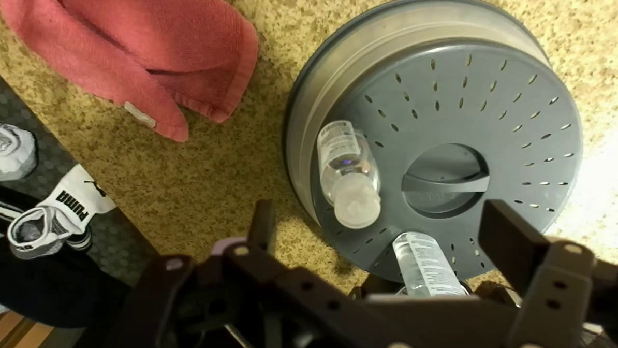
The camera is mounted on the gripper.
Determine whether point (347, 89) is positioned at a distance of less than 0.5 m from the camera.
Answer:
Yes
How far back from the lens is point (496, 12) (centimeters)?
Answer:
31.1 cm
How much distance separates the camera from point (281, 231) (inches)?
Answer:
16.2 in
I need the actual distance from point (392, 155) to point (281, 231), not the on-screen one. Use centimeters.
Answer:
17.5 cm
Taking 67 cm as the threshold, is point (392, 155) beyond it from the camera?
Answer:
No
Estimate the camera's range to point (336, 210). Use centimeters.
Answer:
19.6 cm
